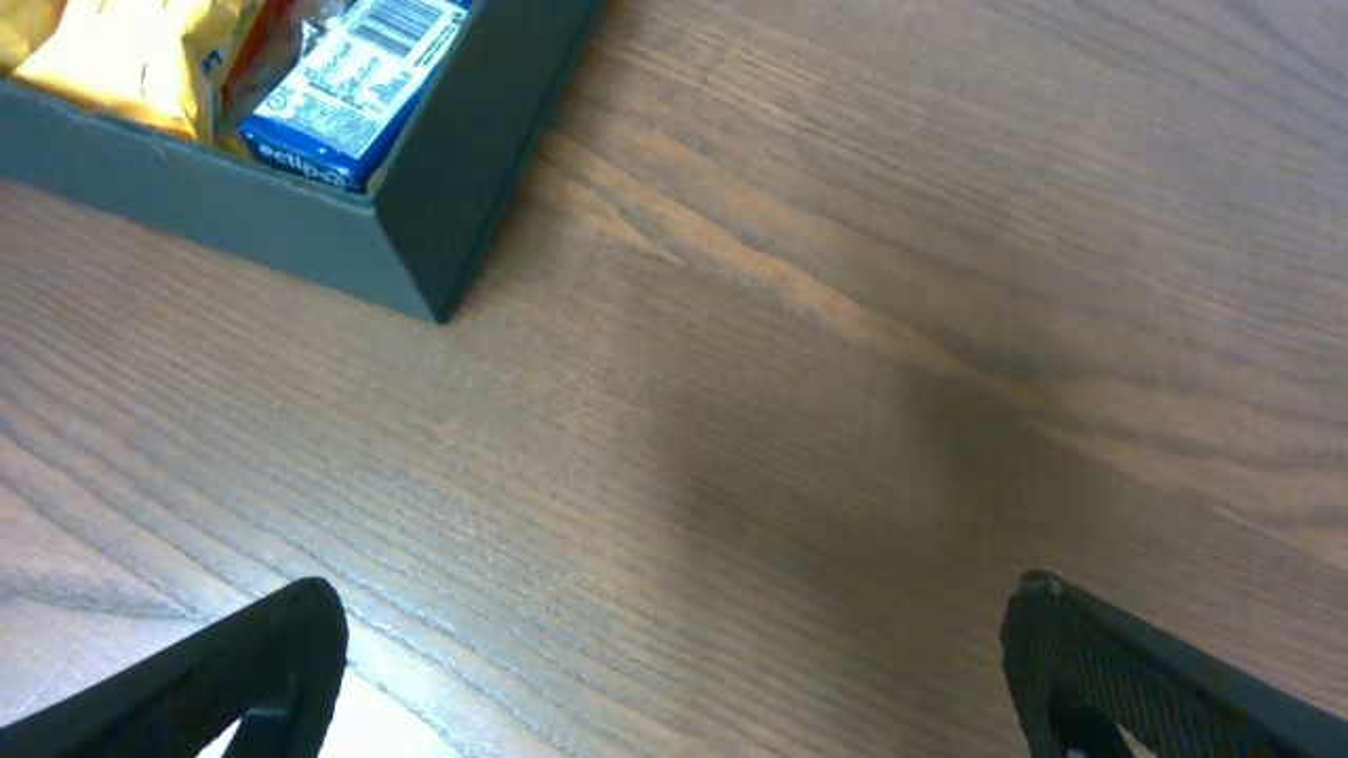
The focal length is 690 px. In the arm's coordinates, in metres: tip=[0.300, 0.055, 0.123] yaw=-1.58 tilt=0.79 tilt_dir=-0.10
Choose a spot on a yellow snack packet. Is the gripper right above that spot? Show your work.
Yellow snack packet: at (133, 60)
Where the gripper would land: (631, 628)
Error right in the picture ≈ -0.144 m
Error up in the picture ≈ 0.147 m
Picture right, in the arm's axes = (cos(yaw), sin(yaw)) = (cos(-1.58), sin(-1.58)) = (-0.009, -1.000)
Picture up, in the arm's axes = (-sin(yaw), cos(yaw)) = (1.000, -0.009)
Move = error right * picture right + error up * picture up = -0.144 * (-0.009, -1.000) + 0.147 * (1.000, -0.009) = (0.148, 0.143) m
New position = tip + move = (0.300, 0.055) + (0.148, 0.143) = (0.448, 0.198) m
Distance to move = sqrt(0.148^2 + 0.143^2) = 0.206 m
Lined up (within 0.02 m)? 0.206 >= 0.02, so no
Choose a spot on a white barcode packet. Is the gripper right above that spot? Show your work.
White barcode packet: at (321, 129)
Where the gripper would land: (631, 628)
Error right in the picture ≈ -0.094 m
Error up in the picture ≈ 0.132 m
Picture right, in the arm's axes = (cos(yaw), sin(yaw)) = (cos(-1.58), sin(-1.58)) = (-0.009, -1.000)
Picture up, in the arm's axes = (-sin(yaw), cos(yaw)) = (1.000, -0.009)
Move = error right * picture right + error up * picture up = -0.094 * (-0.009, -1.000) + 0.132 * (1.000, -0.009) = (0.133, 0.093) m
New position = tip + move = (0.300, 0.055) + (0.133, 0.093) = (0.433, 0.148) m
Distance to move = sqrt(0.133^2 + 0.093^2) = 0.162 m
Lined up (within 0.02 m)? 0.162 >= 0.02, so no
